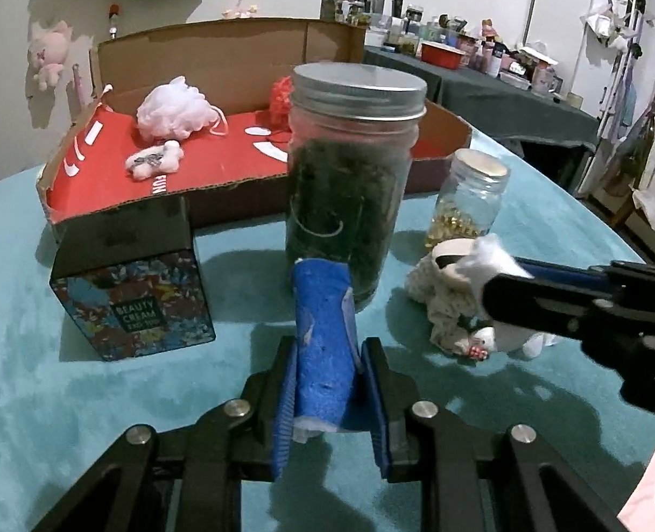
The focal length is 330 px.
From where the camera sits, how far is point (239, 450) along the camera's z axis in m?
0.07

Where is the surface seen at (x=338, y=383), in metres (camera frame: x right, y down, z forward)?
(0.003, 0.038, 0.103)

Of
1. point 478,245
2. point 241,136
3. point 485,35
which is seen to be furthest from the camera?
point 485,35

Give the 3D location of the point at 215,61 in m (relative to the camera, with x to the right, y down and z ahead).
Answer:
(-0.145, -0.263, 0.348)

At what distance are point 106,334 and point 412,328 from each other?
0.539 ft

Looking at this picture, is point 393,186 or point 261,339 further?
point 261,339

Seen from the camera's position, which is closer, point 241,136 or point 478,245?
point 478,245

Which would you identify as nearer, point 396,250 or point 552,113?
point 396,250

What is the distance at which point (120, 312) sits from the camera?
126 millimetres

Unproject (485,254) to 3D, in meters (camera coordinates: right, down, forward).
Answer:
(0.065, -0.005, 0.126)

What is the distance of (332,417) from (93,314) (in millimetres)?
111

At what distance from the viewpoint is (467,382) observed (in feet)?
0.52

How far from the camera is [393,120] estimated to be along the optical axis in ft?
0.36

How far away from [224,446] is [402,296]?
15.6 cm

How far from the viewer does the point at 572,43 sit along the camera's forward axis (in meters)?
1.09

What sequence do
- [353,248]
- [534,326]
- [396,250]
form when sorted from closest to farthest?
[534,326]
[353,248]
[396,250]

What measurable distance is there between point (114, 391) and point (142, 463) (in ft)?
0.34

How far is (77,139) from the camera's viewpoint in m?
0.23

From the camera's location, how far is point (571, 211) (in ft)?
1.07

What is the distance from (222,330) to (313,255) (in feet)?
0.21

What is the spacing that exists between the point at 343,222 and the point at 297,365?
0.213 ft

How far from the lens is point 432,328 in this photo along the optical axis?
17.7 cm

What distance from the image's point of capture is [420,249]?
9.36 inches
